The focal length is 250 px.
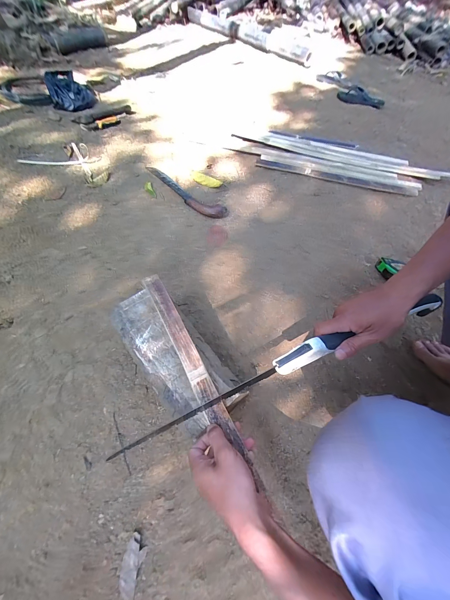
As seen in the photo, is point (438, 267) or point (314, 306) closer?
point (438, 267)

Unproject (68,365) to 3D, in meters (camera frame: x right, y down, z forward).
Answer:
(-0.340, 0.141, 0.533)

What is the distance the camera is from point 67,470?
43.2cm

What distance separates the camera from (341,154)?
103.5 cm

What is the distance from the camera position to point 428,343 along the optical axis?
615 millimetres

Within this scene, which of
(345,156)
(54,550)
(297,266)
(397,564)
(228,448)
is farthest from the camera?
(345,156)

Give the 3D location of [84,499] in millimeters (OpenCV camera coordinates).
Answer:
(-239, 339, 417)

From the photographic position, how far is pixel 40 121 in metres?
1.20

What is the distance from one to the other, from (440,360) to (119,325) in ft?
2.40

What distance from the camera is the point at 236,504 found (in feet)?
0.90

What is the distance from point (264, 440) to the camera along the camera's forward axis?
1.567 ft

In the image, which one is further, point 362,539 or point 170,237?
point 170,237

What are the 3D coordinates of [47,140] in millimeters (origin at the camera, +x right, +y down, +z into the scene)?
(-786, -705, 1085)

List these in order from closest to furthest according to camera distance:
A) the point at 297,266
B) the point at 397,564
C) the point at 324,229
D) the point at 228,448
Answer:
the point at 397,564, the point at 228,448, the point at 297,266, the point at 324,229

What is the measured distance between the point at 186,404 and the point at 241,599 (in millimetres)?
291

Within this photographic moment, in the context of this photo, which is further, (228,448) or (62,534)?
(62,534)

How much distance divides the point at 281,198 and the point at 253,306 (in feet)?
1.58

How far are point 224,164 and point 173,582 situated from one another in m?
1.17

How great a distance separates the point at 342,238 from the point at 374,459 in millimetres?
777

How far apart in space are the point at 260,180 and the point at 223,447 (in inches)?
36.39

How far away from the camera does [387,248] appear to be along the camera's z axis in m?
0.79

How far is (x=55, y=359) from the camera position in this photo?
0.54m

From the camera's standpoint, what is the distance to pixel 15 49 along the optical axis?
5.751 ft
